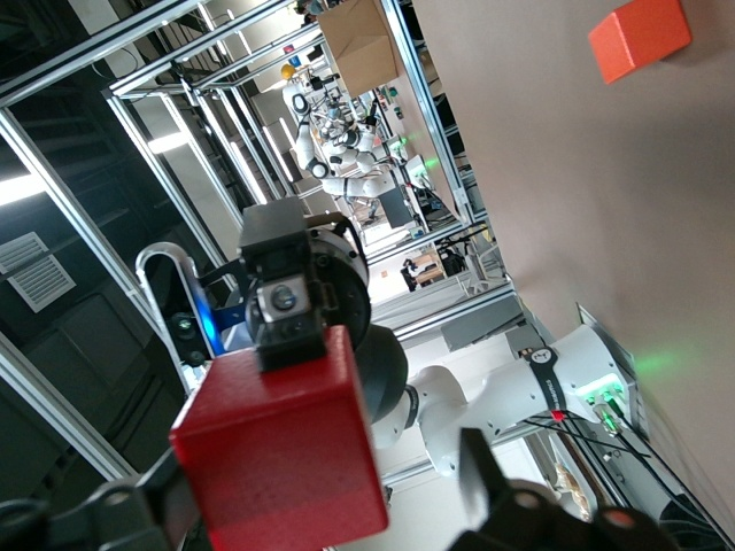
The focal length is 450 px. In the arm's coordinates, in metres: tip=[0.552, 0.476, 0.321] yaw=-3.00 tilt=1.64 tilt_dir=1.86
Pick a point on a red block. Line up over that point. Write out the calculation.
Red block: pixel (273, 448)
Spot straight below the gripper: right of the image
Gap right in the image ~ -0.026 m
Gap up in the image ~ 0.034 m
Image right, in the arm's axes = (cos(yaw), sin(yaw)) = (cos(-3.00), sin(-3.00)) = (-0.990, -0.141)
Image up, in the arm's axes = (-sin(yaw), cos(yaw)) = (0.141, -0.990)
Move = gap right * image right + gap up * image up = -0.026 * (-0.990, -0.141) + 0.034 * (0.141, -0.990) = (0.031, -0.030) m
Target = tip + move = (0.552, 0.476) + (0.031, -0.030) = (0.583, 0.446) m
Length of the move = sqrt(0.031**2 + (-0.030)**2) = 0.043 m
Lined up to begin with (within 0.02 m)? 0.043 >= 0.02, so no
